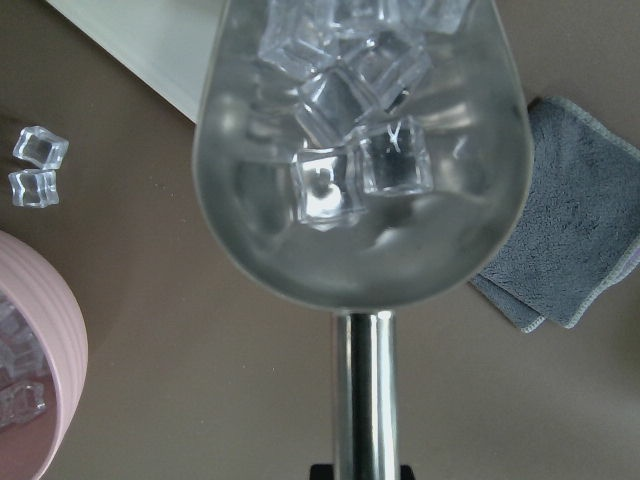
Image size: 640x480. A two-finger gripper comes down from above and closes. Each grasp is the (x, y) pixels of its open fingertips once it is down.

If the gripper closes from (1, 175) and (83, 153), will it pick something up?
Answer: Yes

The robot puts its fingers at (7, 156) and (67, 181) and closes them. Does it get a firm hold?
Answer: Yes

